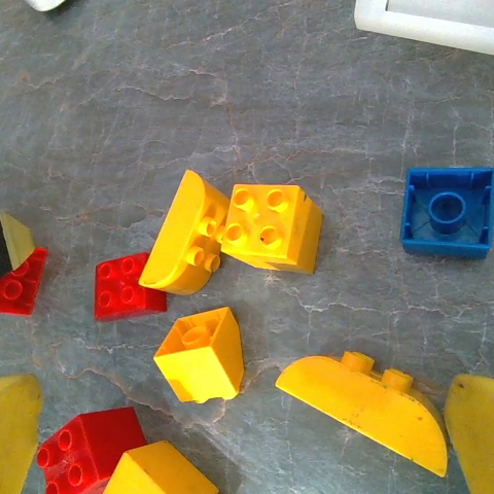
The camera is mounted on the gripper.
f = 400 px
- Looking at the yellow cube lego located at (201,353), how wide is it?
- 1.6 inches, roughly.
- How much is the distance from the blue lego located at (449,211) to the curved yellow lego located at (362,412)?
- It comes to 3.4 inches.
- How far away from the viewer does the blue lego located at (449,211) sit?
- That's 6.4 inches.
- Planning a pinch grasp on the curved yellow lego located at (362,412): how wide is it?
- I'd say 1.0 inches.
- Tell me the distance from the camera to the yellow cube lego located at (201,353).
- The yellow cube lego located at (201,353) sits about 7.0 inches away.
